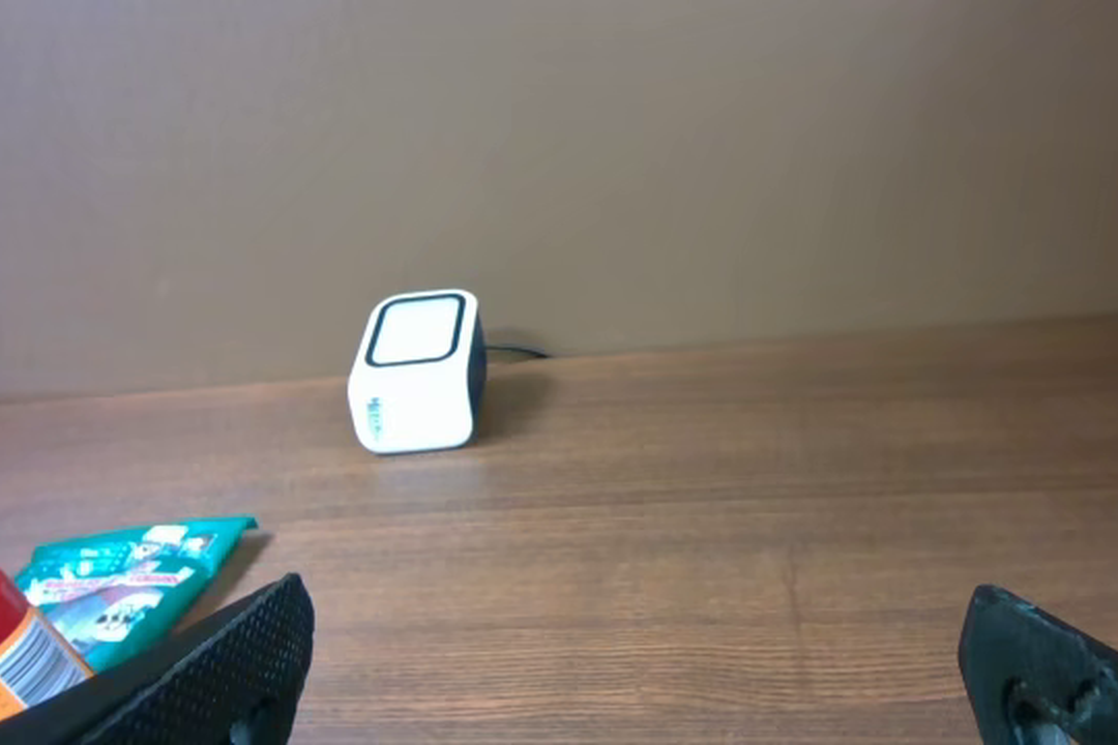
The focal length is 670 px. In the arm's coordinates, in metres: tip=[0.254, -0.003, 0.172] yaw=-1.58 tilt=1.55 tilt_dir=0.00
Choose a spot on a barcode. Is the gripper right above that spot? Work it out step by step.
Barcode: at (38, 671)
Spot straight below the gripper: below the picture
Error right in the picture ≈ -0.199 m
Error up in the picture ≈ 0.076 m
Picture right, in the arm's axes = (cos(yaw), sin(yaw)) = (cos(-1.58), sin(-1.58)) = (-0.009, -1.000)
Picture up, in the arm's axes = (-sin(yaw), cos(yaw)) = (1.000, -0.009)
Move = error right × picture right + error up × picture up = -0.199 × (-0.009, -1.000) + 0.076 × (1.000, -0.009) = (0.078, 0.198) m
Target = tip + move = (0.254, -0.003) + (0.078, 0.198) = (0.332, 0.195) m
Length of the move = √(0.078² + 0.198²) = 0.213 m
Lined up (within 0.02 m)? 0.213 ≥ 0.02, so no
